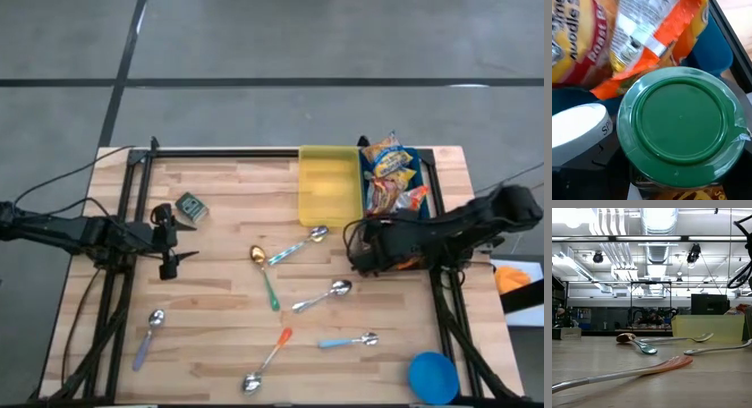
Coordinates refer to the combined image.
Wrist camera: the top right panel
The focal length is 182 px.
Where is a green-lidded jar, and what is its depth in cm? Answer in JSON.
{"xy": [679, 123], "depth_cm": 6.1}
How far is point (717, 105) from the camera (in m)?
0.064
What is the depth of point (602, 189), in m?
0.058
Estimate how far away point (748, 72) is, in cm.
22.7
